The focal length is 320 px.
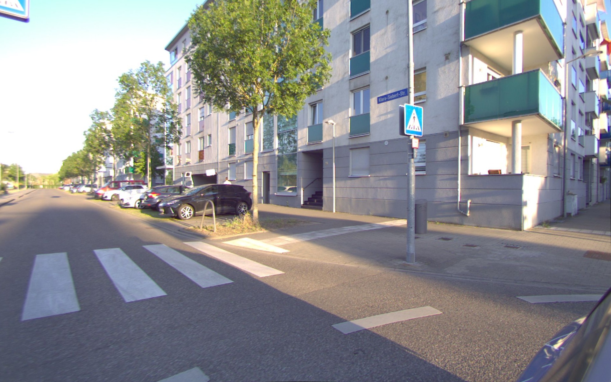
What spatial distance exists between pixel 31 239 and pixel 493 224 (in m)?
13.8

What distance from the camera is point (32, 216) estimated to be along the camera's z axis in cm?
1408

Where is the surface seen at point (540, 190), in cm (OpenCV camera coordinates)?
(860, 10, 1138)

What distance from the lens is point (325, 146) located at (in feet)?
56.3

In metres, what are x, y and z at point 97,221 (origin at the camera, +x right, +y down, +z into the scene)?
(-8.28, 1.34, 12.83)

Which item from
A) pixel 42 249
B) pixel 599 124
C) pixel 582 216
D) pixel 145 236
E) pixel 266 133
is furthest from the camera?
pixel 599 124

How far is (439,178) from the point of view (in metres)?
12.2

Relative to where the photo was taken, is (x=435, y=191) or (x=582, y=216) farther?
(x=582, y=216)

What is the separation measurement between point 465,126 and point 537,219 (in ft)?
13.3

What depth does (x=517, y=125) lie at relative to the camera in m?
10.3

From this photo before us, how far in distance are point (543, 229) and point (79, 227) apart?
15.2 meters

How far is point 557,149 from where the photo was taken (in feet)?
46.7

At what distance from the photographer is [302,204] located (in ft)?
61.4

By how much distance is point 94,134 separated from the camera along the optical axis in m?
33.7

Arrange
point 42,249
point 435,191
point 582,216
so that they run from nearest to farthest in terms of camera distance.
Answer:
1. point 42,249
2. point 435,191
3. point 582,216

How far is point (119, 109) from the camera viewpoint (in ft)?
71.5

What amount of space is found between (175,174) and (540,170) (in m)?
34.4

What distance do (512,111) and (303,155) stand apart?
11.0 meters

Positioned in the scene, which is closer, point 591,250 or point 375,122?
point 591,250

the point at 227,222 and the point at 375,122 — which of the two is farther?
the point at 375,122

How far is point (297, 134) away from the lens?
1893cm

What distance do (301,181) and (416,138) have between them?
25.2ft

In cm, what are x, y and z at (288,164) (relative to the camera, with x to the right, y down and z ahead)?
(-89, -149, 2142)
